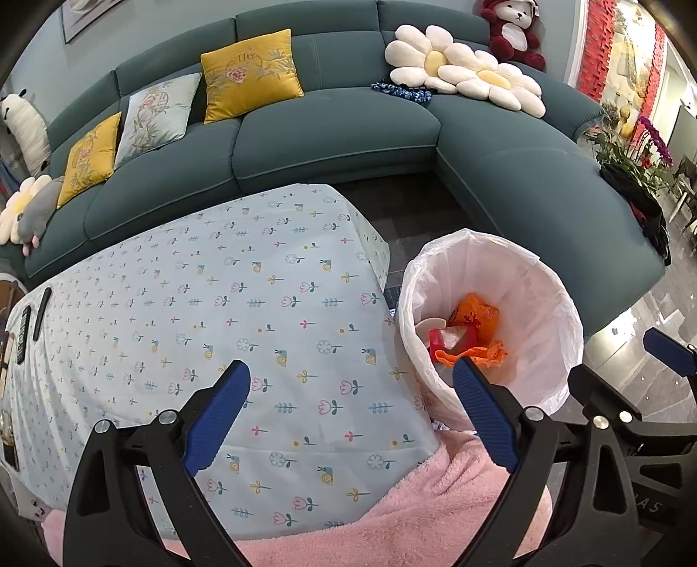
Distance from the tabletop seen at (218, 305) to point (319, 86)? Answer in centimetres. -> Approximately 110.1 cm.
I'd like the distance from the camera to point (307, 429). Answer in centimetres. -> Approximately 23.5 cm.
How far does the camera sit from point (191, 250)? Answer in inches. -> Approximately 15.1 in.
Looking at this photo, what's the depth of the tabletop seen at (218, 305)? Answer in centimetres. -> Approximately 32.1 cm.
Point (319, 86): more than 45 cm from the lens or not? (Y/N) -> Y.
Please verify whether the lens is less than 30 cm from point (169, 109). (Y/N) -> N.
